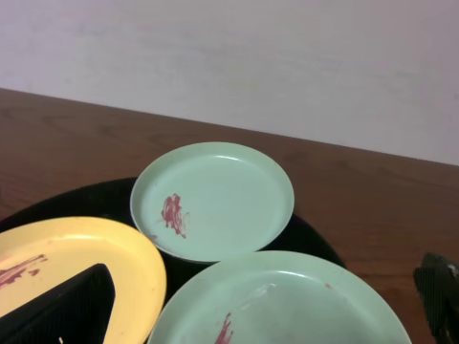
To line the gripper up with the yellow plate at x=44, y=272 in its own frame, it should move 19.0 cm left and 12.6 cm down.
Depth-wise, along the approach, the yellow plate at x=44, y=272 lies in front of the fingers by 13.9 cm.
